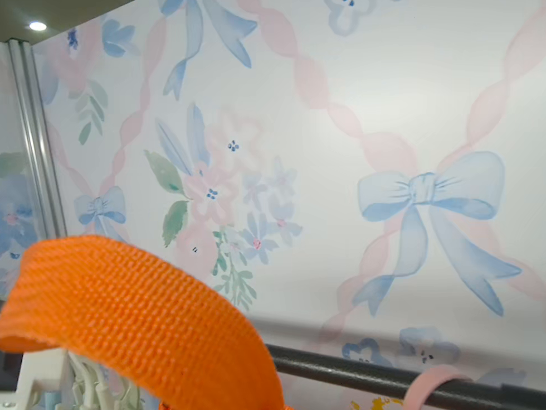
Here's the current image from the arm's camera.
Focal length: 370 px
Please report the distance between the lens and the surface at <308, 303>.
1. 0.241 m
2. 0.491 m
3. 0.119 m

2

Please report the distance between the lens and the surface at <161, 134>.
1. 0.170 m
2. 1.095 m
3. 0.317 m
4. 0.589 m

4

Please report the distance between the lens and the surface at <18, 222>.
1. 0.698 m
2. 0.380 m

1

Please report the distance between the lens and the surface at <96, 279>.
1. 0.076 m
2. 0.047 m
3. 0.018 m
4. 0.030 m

1

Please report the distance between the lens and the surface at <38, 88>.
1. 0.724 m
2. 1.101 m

1

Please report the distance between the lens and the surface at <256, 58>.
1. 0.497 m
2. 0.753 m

1

